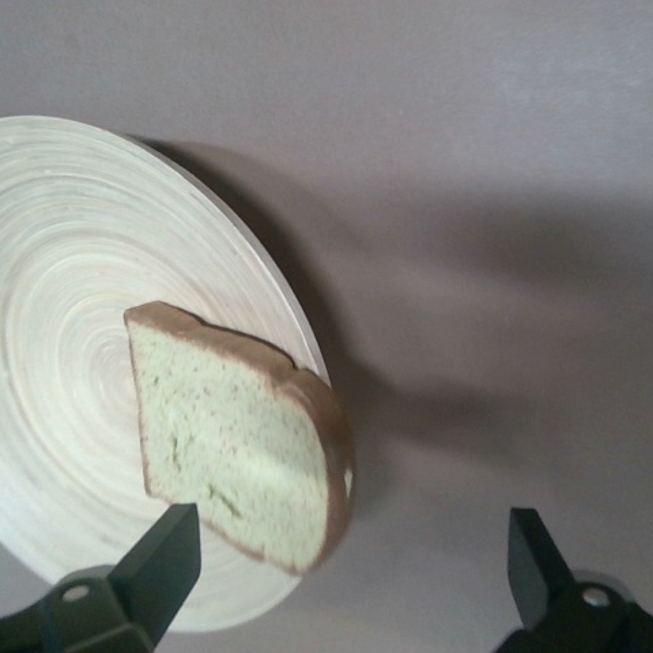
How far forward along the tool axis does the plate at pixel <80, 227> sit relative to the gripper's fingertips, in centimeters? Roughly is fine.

13 centimeters.

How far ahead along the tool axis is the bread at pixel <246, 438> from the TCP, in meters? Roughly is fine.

0.09 meters.

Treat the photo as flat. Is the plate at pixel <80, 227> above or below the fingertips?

Above.

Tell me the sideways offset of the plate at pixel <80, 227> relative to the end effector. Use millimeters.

155 millimeters left.

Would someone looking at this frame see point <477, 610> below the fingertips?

Yes.

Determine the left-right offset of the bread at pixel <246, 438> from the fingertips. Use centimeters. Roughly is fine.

6 centimeters left.

